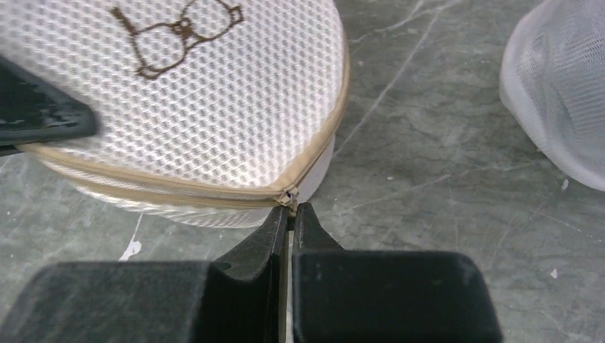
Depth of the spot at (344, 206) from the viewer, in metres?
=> 0.258 m
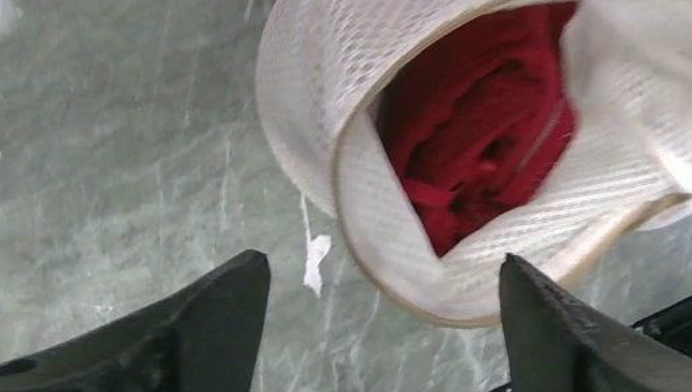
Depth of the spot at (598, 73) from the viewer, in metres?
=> 0.245 m
